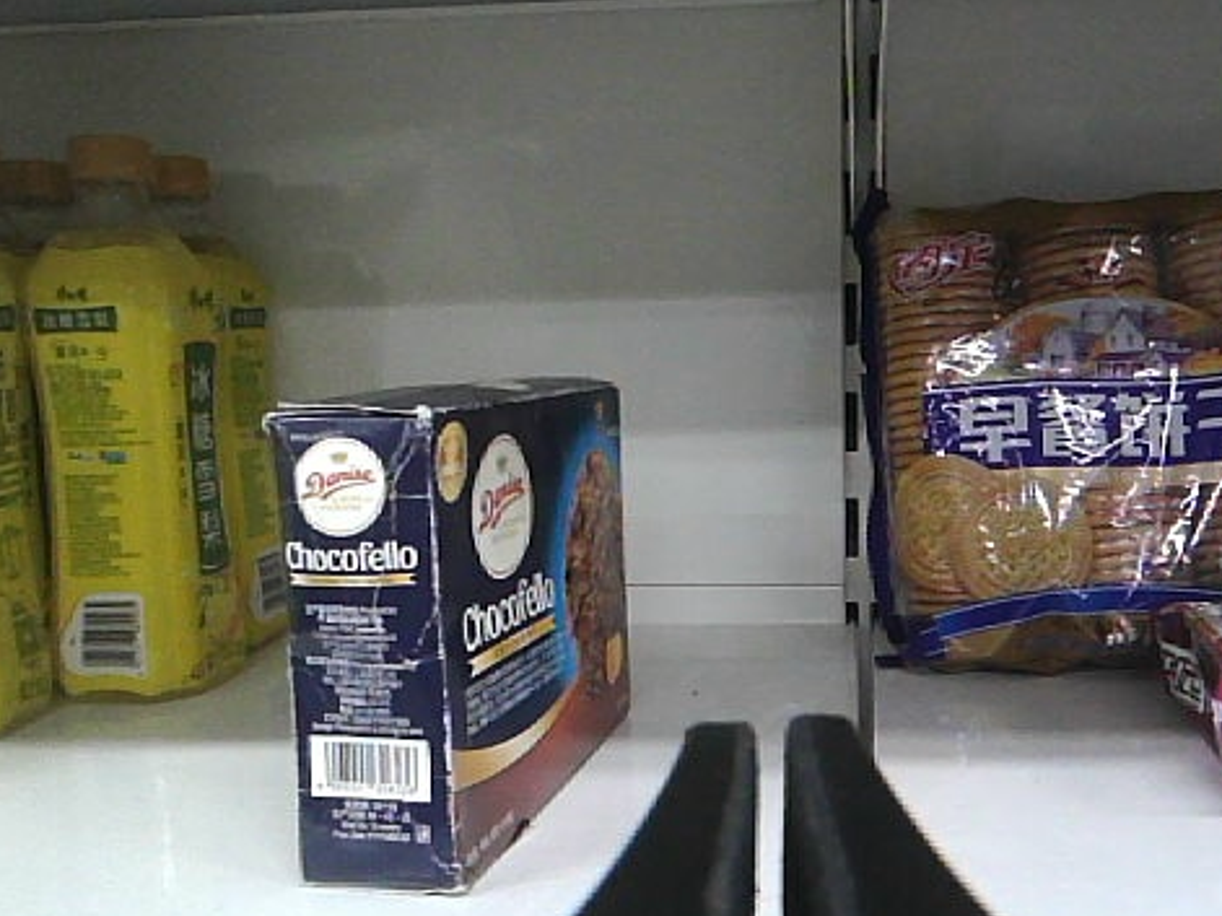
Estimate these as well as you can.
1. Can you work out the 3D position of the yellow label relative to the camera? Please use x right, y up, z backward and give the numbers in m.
(-0.234, 0.060, -0.478)
